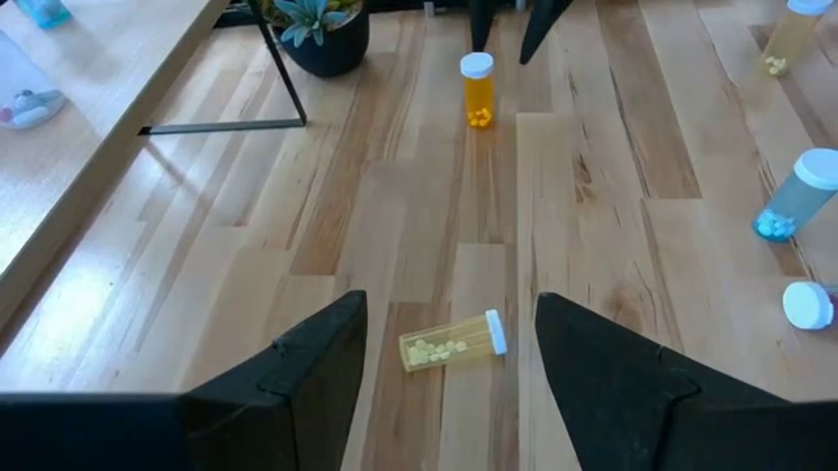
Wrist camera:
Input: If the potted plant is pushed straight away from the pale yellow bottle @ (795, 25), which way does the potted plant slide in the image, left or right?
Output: left
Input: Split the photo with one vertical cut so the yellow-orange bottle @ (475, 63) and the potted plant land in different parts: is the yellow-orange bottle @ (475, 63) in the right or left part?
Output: right
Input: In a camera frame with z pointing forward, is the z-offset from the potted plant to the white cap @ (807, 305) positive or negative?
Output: negative
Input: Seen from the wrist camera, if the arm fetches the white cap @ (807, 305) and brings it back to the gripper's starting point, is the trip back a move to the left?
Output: yes
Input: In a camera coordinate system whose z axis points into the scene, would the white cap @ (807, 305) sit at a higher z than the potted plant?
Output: no
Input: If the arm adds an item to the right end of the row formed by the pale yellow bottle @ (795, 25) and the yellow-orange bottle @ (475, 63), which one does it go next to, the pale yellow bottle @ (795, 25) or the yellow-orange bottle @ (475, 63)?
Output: the pale yellow bottle
